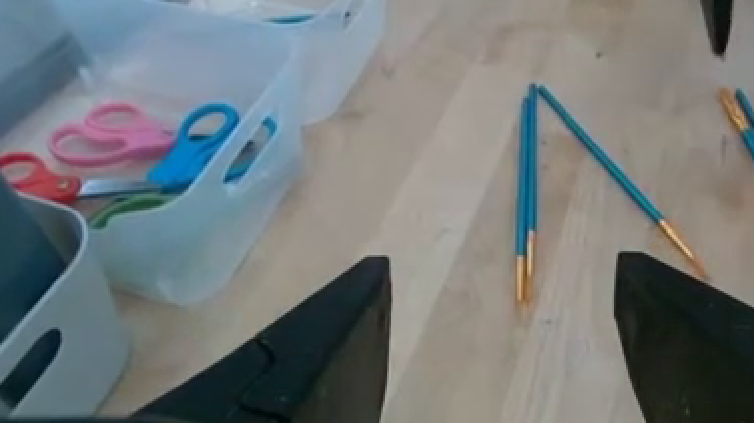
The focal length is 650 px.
How far away is the scissors at column 128, row 136 from the hand's fingertips?
340 mm

